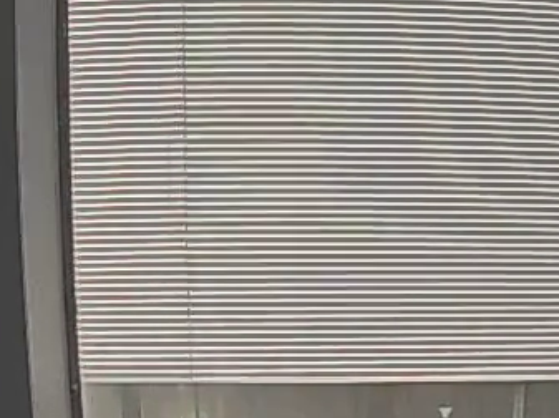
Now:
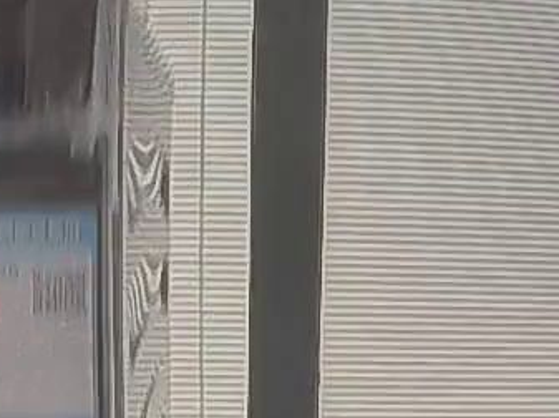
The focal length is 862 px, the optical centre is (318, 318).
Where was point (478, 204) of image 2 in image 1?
[209, 132]
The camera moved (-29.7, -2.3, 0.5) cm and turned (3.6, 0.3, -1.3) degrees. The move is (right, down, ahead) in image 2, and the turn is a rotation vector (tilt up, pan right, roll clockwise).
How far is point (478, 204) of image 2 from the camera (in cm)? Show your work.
Same point in image 1: (209, 132)
Lens distortion: small
Without the rotation = (209, 132) rotated by (-3.6, -0.3, 1.3) degrees = (209, 185)
Parallax in x = 209 - 478 = -269 px
Pixels from centre = 209 - 318 = -109 px
Depth = (focal length · move right - pixels from centre · move ahead) / parallax = (862 · (-29.7) - (-109) · 0.5) / (-269) = (-25601.4 - (-54.5)) / (-269) = -25546.9 / (-269) = 95.0 cm
